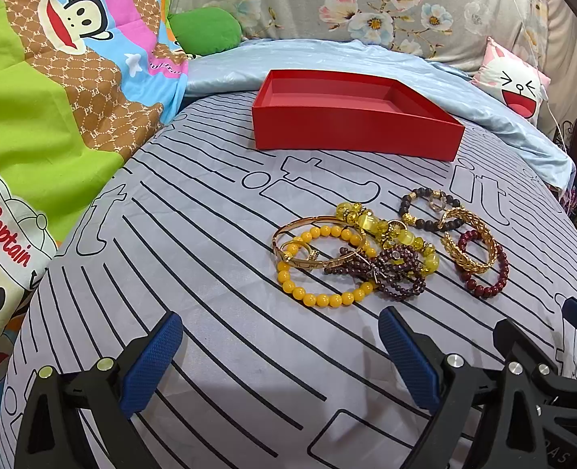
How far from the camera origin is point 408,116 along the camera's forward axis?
211 mm

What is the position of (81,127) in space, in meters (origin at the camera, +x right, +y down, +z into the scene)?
(-0.279, -0.149, 0.225)

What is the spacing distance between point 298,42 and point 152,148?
96.8cm

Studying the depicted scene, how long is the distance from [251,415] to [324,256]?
10.6 cm

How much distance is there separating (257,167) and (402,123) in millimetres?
157

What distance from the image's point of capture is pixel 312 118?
0.731ft

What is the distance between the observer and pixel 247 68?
0.432m

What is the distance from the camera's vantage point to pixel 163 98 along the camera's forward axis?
14.06 inches

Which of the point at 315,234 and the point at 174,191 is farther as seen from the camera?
the point at 174,191

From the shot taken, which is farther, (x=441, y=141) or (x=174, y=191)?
(x=441, y=141)

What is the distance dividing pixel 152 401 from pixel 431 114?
16.54 inches

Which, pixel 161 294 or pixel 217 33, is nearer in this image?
pixel 161 294

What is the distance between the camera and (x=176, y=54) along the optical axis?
1.756 feet

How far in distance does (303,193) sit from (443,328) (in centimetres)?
14.6

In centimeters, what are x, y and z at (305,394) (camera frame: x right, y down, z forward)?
(0.9, 7.7, 10.2)

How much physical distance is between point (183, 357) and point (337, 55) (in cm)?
89.6

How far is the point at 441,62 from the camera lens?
2.740 ft

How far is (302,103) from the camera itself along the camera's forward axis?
0.364 meters

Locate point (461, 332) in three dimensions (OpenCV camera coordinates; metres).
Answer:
(0.109, 0.060, 0.118)

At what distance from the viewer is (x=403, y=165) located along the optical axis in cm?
23.5

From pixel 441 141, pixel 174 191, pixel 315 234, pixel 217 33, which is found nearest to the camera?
pixel 315 234

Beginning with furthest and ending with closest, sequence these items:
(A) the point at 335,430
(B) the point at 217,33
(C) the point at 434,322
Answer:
(B) the point at 217,33 → (C) the point at 434,322 → (A) the point at 335,430

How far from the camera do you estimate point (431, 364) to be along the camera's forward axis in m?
0.065
